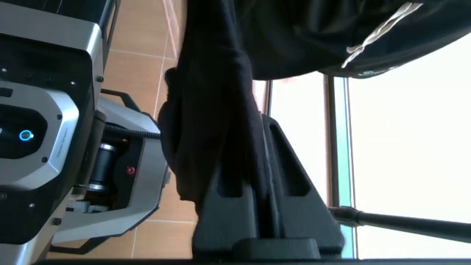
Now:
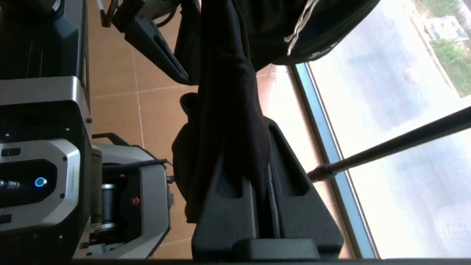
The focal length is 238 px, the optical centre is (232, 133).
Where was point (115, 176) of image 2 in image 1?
[117, 139]
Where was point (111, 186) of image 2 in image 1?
[110, 148]
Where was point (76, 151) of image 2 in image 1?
[75, 111]
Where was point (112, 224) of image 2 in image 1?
[101, 187]
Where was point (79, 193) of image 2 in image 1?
[65, 161]
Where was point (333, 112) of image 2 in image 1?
[358, 137]
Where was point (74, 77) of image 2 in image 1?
[96, 25]
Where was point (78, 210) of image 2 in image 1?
[58, 181]
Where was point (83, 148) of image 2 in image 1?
[84, 110]
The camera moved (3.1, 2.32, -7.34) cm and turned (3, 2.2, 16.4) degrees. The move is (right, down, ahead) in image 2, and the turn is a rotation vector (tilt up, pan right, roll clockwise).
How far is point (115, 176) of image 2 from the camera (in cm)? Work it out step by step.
Same point in image 1: (117, 139)
Lens distortion: small
With the camera's turn undone = (117, 139) rotated by (-3, -2.2, -16.4) degrees = (113, 186)
Parallax in y = 186 - 176 = 10 px
Pixels from centre = 186 - 133 = 53 px
Depth = (focal length · move down - pixels from centre · move ahead) / parallax = (238 · 2.32 - 53 · (-7.34)) / 10 = (552.16 - (-389.02)) / 10 = 941.18 / 10 = 94.1 cm
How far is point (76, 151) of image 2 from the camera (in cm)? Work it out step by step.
Same point in image 1: (75, 111)
Lens distortion: small
With the camera's turn undone = (75, 111) rotated by (-3, -2.2, -16.4) degrees = (63, 171)
Parallax in y = 171 - 151 = 20 px
Pixels from centre = 171 - 133 = 38 px
Depth = (focal length · move down - pixels from centre · move ahead) / parallax = (238 · 2.32 - 38 · (-7.34)) / 20 = (552.16 - (-278.92)) / 20 = 831.08 / 20 = 41.6 cm
